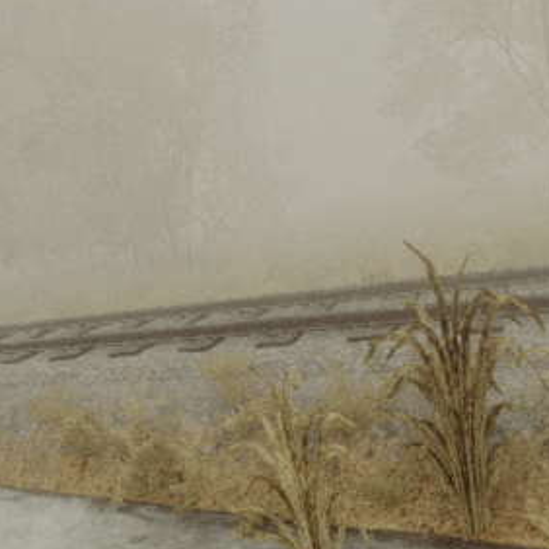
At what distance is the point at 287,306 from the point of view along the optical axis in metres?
8.77

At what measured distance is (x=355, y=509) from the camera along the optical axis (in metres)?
4.43

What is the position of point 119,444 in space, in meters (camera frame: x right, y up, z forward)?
(-1.46, -1.62, 5.58)

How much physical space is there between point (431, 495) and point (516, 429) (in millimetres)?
763

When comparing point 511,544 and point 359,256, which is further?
point 359,256

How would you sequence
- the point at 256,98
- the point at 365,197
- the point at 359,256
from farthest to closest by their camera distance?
1. the point at 365,197
2. the point at 256,98
3. the point at 359,256

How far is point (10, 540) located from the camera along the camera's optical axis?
475 cm

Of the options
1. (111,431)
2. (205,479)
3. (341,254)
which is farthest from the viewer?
(341,254)

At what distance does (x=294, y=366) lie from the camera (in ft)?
20.6

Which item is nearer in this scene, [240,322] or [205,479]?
[205,479]

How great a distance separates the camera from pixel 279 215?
3285 centimetres

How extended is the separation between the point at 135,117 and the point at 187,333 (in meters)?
13.9

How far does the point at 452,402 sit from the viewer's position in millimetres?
3860

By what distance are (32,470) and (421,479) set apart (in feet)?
12.0

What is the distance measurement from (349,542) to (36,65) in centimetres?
2237

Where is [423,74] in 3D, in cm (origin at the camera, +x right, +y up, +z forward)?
(554, 763, 2799)

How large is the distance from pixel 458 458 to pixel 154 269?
17.0m

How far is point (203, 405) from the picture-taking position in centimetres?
568

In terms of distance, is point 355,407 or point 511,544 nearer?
point 511,544

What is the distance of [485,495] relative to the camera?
3976mm

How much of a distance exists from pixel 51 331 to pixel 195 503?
647 centimetres

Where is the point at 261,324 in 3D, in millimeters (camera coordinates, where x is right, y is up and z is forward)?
(-185, -613, 7320)

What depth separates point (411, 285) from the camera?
27.2 feet
